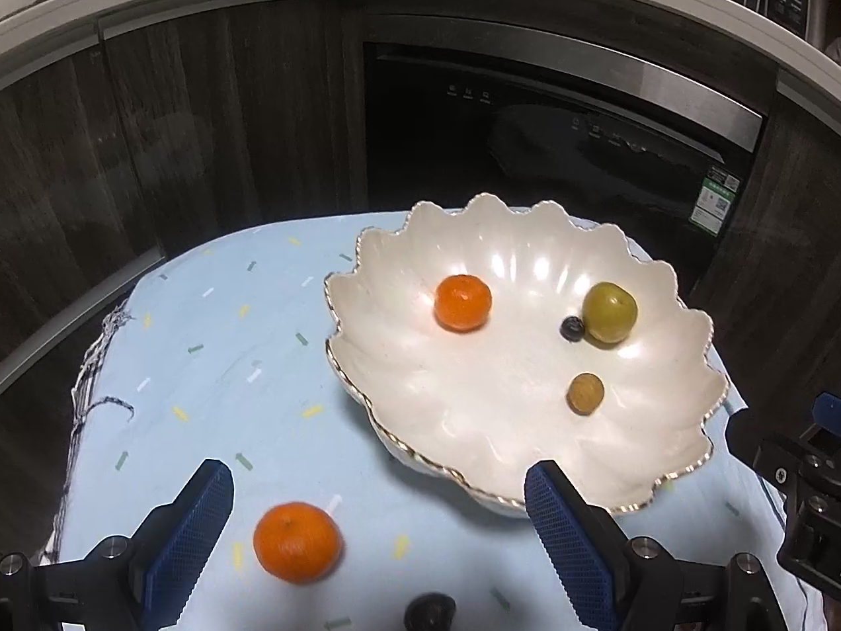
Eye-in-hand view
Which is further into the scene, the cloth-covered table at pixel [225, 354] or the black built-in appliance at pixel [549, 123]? Farther: the black built-in appliance
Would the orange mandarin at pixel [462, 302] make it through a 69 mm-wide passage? Yes.
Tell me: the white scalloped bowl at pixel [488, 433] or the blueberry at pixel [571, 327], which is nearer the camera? I'd say the white scalloped bowl.
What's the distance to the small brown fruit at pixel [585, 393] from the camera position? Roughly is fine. I'd estimate 251 mm.
